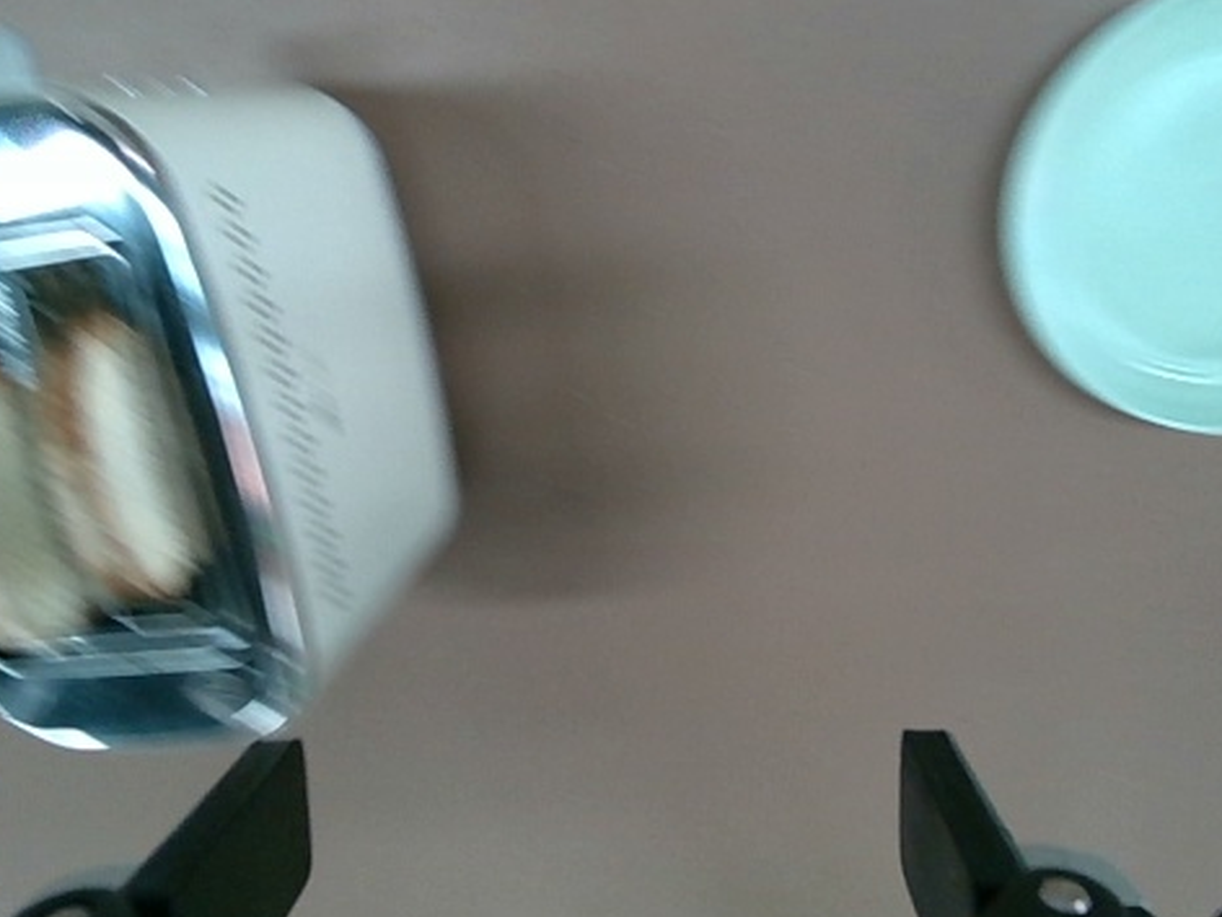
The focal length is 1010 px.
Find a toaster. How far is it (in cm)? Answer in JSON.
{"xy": [133, 330], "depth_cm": 33.7}
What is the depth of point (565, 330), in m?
0.51
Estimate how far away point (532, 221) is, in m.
0.49
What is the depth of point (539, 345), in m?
0.51
